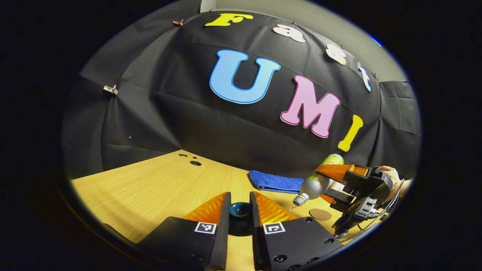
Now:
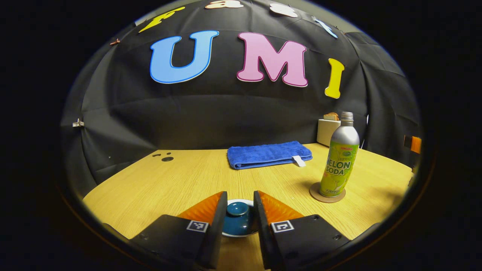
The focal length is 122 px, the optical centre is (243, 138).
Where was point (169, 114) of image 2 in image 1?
[210, 125]
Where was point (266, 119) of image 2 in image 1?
[286, 155]
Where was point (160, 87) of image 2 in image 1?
[212, 96]
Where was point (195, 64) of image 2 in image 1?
[252, 91]
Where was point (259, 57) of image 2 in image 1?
[302, 104]
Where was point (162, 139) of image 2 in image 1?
[189, 141]
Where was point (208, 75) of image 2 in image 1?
[258, 105]
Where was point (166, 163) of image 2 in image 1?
[196, 167]
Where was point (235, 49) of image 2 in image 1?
[287, 89]
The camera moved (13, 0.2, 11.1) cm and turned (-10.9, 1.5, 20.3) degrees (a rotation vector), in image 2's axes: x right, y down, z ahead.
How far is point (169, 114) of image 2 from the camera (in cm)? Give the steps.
Same point in image 1: (210, 125)
Lens distortion: too large to triangulate
Estimated depth ≈ 50.2 cm
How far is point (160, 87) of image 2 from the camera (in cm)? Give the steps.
Same point in image 1: (212, 96)
Lens distortion: too large to triangulate
Estimated depth ≈ 43.2 cm
